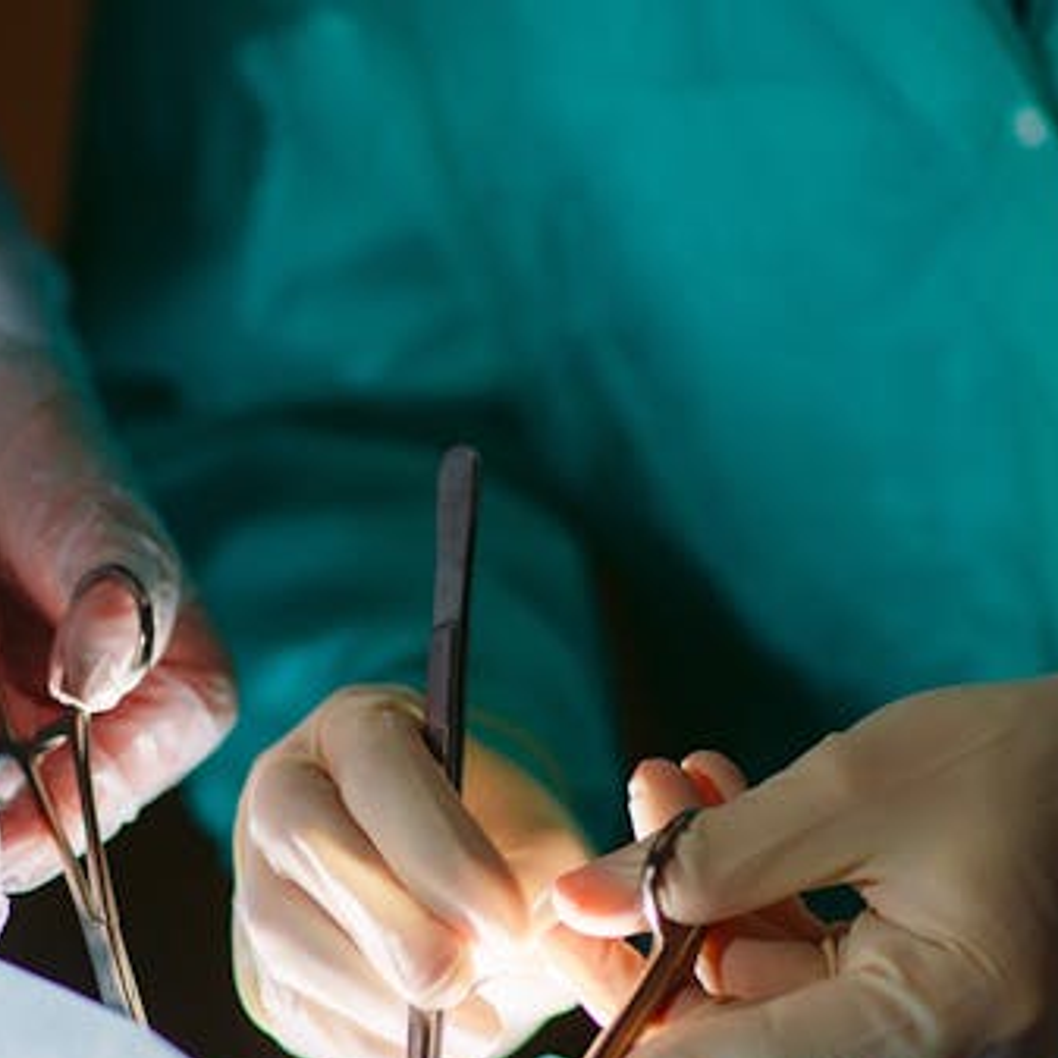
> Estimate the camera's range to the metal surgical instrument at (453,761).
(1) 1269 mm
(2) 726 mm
(2) 726 mm
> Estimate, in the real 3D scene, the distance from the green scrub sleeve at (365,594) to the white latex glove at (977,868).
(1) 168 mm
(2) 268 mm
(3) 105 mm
(2) 268 mm
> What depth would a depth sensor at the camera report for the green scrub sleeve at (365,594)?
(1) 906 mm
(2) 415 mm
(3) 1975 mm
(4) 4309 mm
(1) 906 mm
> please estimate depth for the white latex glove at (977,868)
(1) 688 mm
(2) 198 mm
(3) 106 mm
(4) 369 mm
(1) 688 mm
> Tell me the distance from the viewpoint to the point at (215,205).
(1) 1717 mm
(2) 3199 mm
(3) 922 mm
(3) 922 mm
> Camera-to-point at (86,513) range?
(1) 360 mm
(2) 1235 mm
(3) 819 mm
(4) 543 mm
(3) 819 mm
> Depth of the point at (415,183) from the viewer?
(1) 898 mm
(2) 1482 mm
(1) 898 mm
